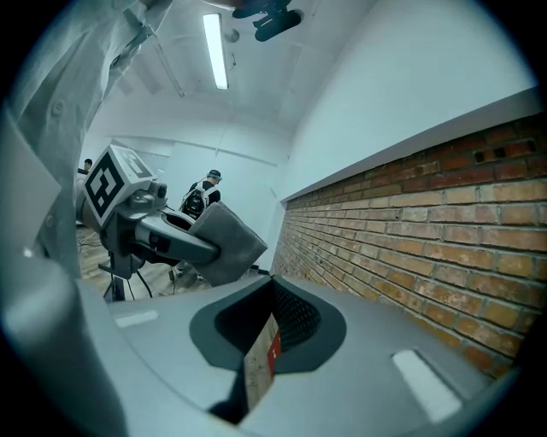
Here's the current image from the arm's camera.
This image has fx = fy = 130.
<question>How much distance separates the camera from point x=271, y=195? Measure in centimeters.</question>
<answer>About 244.6 cm.</answer>
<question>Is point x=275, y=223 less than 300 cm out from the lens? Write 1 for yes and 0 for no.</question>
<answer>1</answer>
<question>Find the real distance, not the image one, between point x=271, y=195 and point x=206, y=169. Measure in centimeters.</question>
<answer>About 138.0 cm.</answer>
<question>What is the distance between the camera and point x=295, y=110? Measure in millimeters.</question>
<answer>About 2152 mm.</answer>
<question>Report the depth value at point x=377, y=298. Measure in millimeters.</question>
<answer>About 388 mm.</answer>
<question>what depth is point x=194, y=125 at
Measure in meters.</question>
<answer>About 2.227 m.</answer>
